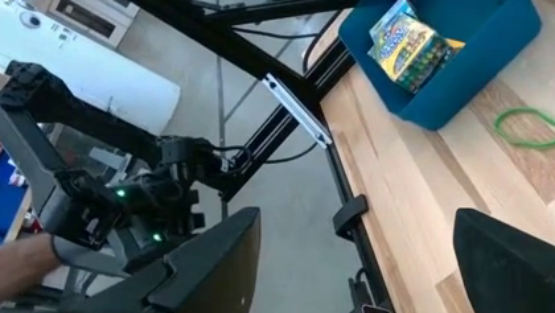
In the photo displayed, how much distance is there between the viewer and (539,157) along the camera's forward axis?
0.373 metres

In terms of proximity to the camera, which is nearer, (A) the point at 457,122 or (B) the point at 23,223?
(A) the point at 457,122

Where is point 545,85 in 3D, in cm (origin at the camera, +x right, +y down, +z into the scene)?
(26.4, -7.0, 39.6)

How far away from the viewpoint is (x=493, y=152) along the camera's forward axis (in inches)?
16.33

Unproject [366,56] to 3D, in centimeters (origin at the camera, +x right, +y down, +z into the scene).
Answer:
(12.7, -14.2, 59.3)

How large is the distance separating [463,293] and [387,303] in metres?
0.090

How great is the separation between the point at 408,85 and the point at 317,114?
0.249 meters

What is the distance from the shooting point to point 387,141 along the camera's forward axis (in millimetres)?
554

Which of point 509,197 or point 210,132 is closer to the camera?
point 509,197

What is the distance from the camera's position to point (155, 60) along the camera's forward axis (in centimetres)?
550.4

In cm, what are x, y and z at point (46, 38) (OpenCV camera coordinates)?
(-187.2, -96.5, 366.3)

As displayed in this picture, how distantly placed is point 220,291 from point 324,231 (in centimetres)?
196.7

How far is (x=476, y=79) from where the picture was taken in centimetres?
44.6

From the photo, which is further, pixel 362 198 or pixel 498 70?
pixel 362 198

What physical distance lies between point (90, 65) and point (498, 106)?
384.1 centimetres

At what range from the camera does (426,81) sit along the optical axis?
0.490 metres

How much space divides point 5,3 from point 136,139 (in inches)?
144.37

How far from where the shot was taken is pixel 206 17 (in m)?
0.623

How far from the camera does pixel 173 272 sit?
0.073m

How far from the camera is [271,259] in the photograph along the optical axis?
225.5 cm

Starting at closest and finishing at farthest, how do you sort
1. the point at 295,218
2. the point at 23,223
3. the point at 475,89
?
the point at 475,89 < the point at 295,218 < the point at 23,223

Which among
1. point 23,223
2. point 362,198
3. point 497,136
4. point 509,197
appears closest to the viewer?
point 509,197

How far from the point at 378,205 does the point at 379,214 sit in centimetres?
1.3
